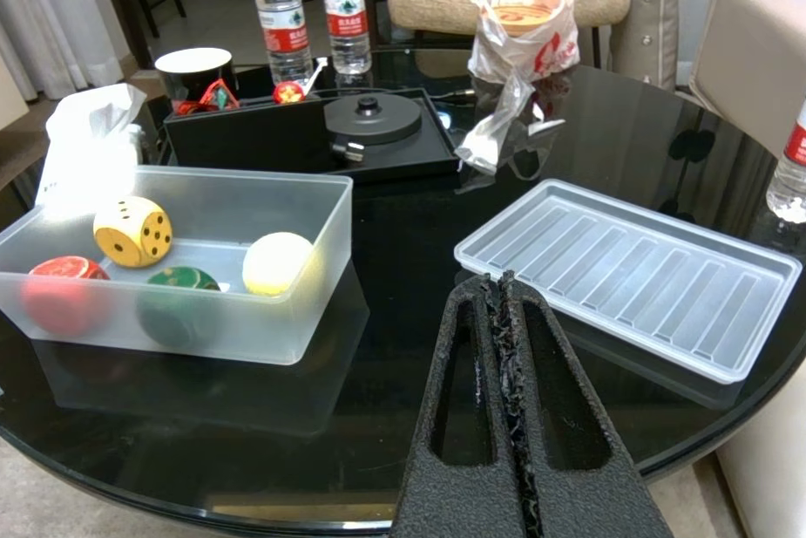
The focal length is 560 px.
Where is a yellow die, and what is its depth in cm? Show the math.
Pixel: (134, 234)
Edge pixels: (102, 251), (166, 215)
Apparent size = sqrt((166 - 102)^2 + (251 - 215)^2) = 73 px
Physical size ≈ 6.6 cm
Depth = focal length * physical size / apparent size = 560 * 6.6 / 73 = 50.6 cm
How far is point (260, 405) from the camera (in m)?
0.41
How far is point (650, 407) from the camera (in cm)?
40.3
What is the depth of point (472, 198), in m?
0.62
